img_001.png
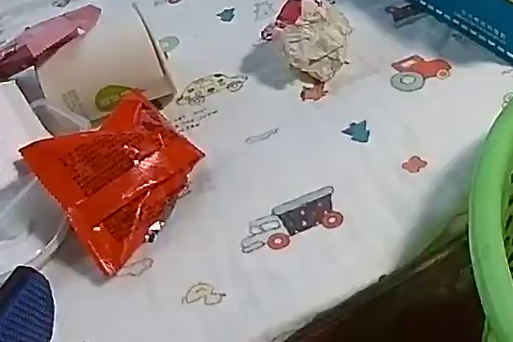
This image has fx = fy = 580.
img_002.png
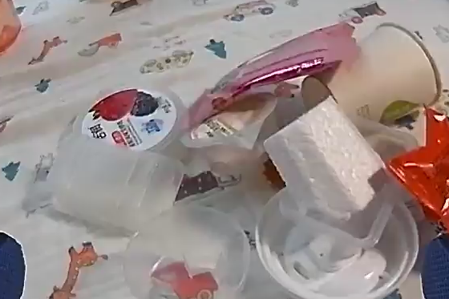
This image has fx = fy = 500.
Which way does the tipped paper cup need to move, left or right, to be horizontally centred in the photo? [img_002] left
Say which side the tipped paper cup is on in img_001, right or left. left
